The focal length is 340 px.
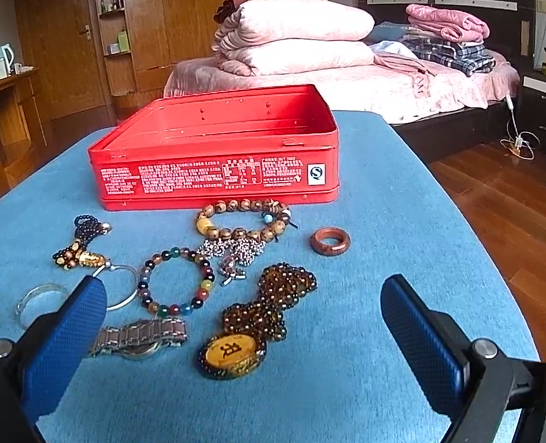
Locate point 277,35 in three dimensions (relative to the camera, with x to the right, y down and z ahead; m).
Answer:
(0.031, -0.722, 1.159)

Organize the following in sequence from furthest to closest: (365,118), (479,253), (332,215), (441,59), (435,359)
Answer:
(441,59) > (365,118) > (332,215) > (479,253) > (435,359)

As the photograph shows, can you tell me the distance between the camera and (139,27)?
9.176 feet

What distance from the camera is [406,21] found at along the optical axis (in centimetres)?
242.7

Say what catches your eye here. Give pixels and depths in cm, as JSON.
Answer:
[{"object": "amber pendant", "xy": [232, 355], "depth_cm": 17.0}, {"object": "open red tin", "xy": [214, 152], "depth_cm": 28.3}, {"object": "watch", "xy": [141, 339], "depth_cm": 17.6}]

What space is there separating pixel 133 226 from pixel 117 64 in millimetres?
3618

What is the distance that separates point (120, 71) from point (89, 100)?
0.572 m

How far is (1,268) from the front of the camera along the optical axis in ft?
0.780

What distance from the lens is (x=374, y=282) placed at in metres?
0.217

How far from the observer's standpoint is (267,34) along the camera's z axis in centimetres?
113.8

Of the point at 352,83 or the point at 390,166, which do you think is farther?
the point at 352,83

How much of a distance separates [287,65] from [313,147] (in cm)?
108.7

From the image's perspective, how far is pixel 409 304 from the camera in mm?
94

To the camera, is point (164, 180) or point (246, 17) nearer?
point (164, 180)

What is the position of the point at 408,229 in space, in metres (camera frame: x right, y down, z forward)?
(0.113, 0.008, 0.263)

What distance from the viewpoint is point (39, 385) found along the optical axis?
6.0 centimetres

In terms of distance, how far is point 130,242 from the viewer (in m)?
0.273

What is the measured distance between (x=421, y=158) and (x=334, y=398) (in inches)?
60.21
